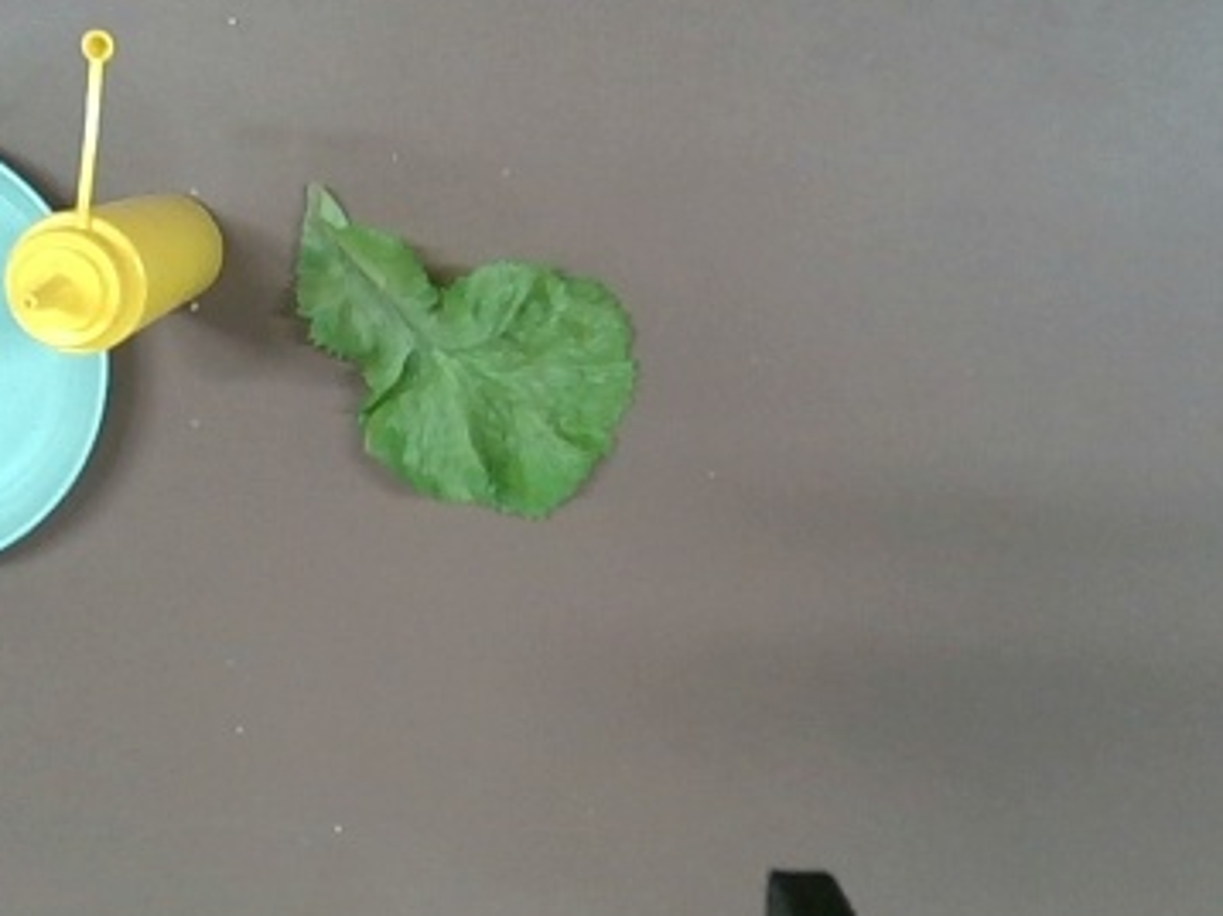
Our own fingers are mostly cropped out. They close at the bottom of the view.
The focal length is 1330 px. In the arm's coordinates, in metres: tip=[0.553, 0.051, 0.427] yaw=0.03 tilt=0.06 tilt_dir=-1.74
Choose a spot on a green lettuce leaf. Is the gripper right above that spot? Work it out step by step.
Green lettuce leaf: at (493, 370)
Where the gripper would land: (453, 390)
Error right in the picture ~ 0.017 m
Error up in the picture ~ 0.007 m
Picture right, in the arm's axes = (cos(yaw), sin(yaw)) = (cos(0.03), sin(0.03)) = (1.000, 0.030)
Picture up, in the arm's axes = (-sin(yaw), cos(yaw)) = (-0.030, 1.000)
Move = error right * picture right + error up * picture up = 0.017 * (1.000, 0.030) + 0.007 * (-0.030, 1.000) = (0.017, 0.008) m
Goal = tip + move = (0.553, 0.051) + (0.017, 0.008) = (0.570, 0.059) m
Length of the move = sqrt(0.017**2 + 0.008**2) = 0.019 m
Lined up (within 0.02 m)? 0.019 < 0.02, so yes
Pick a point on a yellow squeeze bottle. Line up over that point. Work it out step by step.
Yellow squeeze bottle: at (93, 275)
Where the gripper would land: (453, 390)
Error right in the picture ~ -0.113 m
Error up in the picture ~ 0.059 m
Picture right, in the arm's axes = (cos(yaw), sin(yaw)) = (cos(0.03), sin(0.03)) = (1.000, 0.030)
Picture up, in the arm's axes = (-sin(yaw), cos(yaw)) = (-0.030, 1.000)
Move = error right * picture right + error up * picture up = -0.113 * (1.000, 0.030) + 0.059 * (-0.030, 1.000) = (-0.115, 0.056) m
Goal = tip + move = (0.553, 0.051) + (-0.115, 0.056) = (0.438, 0.107) m
Length of the move = sqrt((-0.115)**2 + 0.056**2) = 0.128 m
Lined up to begin with (within 0.02 m)? 0.128 >= 0.02, so no
